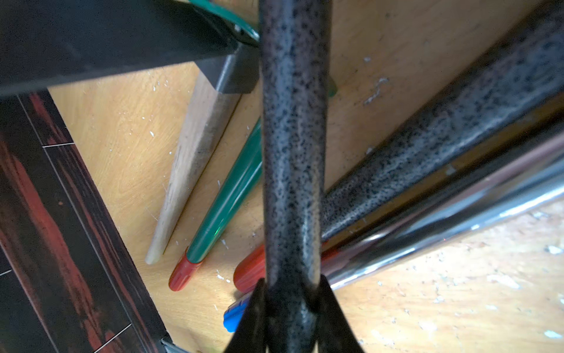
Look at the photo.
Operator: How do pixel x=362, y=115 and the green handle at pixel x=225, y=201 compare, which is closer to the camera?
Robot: pixel x=362, y=115
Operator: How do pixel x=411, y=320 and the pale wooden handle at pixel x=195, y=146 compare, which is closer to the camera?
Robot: pixel x=411, y=320
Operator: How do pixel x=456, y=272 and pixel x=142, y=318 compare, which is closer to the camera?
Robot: pixel x=456, y=272
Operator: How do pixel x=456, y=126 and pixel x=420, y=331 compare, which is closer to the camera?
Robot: pixel x=456, y=126
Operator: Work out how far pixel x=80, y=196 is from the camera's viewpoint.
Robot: 50.6cm
